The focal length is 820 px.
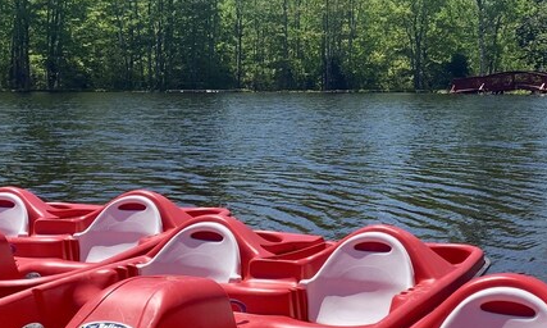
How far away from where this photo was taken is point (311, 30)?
70624 mm

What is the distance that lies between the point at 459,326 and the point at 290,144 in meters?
20.9

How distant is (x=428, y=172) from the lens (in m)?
19.0

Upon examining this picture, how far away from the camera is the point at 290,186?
1735cm

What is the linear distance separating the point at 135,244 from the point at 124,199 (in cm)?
59

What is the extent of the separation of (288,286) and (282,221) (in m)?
6.53

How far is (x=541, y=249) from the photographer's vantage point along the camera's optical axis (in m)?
11.4

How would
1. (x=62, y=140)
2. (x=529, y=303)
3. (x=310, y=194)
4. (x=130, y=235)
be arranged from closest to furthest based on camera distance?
(x=529, y=303) → (x=130, y=235) → (x=310, y=194) → (x=62, y=140)

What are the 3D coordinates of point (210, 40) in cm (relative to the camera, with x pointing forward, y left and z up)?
(6762, 495, 995)

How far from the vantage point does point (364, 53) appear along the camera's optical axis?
7011 centimetres

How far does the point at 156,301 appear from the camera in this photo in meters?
5.42

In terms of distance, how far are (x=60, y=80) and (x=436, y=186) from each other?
166 ft

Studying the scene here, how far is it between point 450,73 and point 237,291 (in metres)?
62.3

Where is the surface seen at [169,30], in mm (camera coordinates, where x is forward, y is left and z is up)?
(67076, 8135, 10625)

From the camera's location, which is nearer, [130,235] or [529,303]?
[529,303]

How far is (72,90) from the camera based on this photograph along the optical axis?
208 ft

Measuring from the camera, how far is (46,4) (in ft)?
201

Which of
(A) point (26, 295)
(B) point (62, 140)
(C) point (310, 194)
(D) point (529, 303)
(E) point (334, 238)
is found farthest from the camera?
(B) point (62, 140)

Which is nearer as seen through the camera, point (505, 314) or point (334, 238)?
point (505, 314)

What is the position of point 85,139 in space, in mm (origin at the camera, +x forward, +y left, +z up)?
(26740, 5894, 770)

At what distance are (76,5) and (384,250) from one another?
58.5 metres

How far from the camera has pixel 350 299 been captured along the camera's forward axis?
7.02 meters

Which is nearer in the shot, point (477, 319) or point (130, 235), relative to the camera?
point (477, 319)
